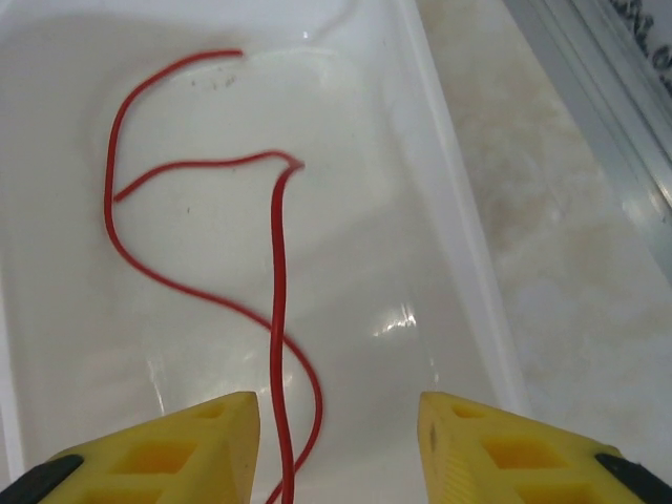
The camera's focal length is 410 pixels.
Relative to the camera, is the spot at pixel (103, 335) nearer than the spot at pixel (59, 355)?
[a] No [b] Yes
[a]
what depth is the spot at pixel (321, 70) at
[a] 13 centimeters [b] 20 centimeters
[b]
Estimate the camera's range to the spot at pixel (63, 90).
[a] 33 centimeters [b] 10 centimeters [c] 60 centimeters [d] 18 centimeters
[d]
